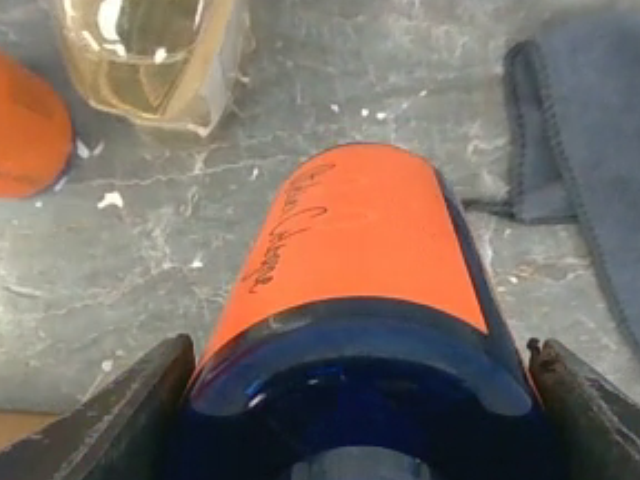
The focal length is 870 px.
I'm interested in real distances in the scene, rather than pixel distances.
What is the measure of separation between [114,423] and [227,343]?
2.2cm

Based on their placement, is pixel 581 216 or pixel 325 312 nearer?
pixel 325 312

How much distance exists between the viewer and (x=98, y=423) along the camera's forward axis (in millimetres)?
107

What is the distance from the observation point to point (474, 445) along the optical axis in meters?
0.10

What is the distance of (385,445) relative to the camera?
111 millimetres

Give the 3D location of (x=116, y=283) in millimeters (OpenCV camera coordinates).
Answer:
(-89, 19, 387)

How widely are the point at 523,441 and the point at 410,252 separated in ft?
0.17

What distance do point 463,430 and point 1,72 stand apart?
222mm

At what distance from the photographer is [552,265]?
15.71 inches

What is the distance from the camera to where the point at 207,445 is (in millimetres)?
98

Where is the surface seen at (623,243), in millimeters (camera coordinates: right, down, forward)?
(141, 2, 394)

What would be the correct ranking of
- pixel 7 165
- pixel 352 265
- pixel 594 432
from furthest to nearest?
pixel 7 165 > pixel 352 265 > pixel 594 432

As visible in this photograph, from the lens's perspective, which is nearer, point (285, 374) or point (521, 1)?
point (285, 374)

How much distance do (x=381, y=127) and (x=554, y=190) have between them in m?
0.08

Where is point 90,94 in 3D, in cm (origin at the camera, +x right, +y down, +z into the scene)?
(-6.5, -4.1, 25.2)

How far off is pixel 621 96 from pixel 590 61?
0.075ft

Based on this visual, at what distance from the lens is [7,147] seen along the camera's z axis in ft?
0.97

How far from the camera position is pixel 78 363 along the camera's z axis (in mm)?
387

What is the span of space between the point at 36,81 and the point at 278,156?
10.6 cm

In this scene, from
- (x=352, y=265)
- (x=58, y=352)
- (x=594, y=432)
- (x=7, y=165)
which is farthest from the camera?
(x=58, y=352)

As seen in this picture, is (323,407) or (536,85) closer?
(323,407)

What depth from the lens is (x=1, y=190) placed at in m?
0.33

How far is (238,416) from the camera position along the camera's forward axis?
0.11m
